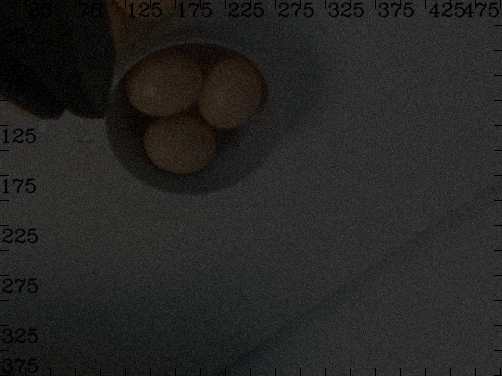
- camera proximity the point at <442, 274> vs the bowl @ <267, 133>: the bowl @ <267, 133>
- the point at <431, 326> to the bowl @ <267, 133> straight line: 11in
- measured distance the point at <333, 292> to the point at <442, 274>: 5in
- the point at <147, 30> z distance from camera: 13in
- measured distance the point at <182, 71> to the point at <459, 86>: 10in
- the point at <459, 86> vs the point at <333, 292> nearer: the point at <459, 86>
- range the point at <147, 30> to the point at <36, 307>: 12in
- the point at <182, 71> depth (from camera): 13in
